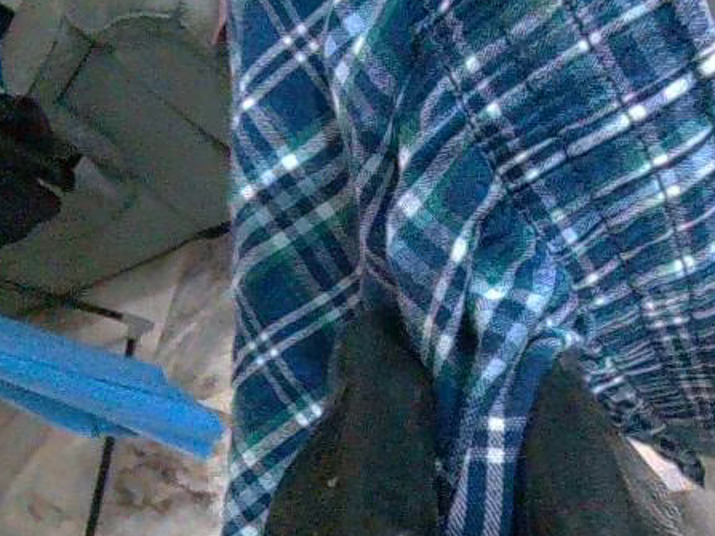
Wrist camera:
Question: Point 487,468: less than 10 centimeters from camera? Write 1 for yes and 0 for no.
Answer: 1

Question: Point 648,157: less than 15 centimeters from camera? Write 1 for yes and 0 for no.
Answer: 1

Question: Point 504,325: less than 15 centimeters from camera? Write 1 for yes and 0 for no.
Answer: 1

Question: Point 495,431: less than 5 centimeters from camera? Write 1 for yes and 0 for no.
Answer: 0

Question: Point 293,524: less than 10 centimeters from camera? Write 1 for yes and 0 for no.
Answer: 1

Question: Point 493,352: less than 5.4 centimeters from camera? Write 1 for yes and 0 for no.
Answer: 0

